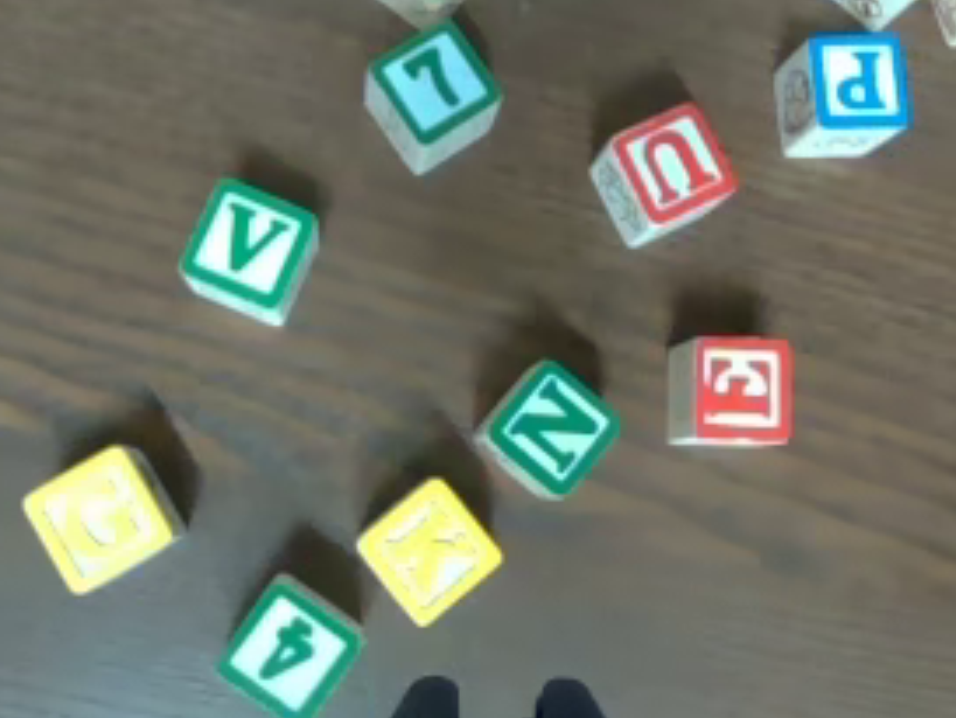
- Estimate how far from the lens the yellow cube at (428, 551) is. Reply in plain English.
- Along the camera's viewing axis, the yellow cube at (428, 551) is 31.5 cm out.
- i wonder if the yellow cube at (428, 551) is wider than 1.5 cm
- yes
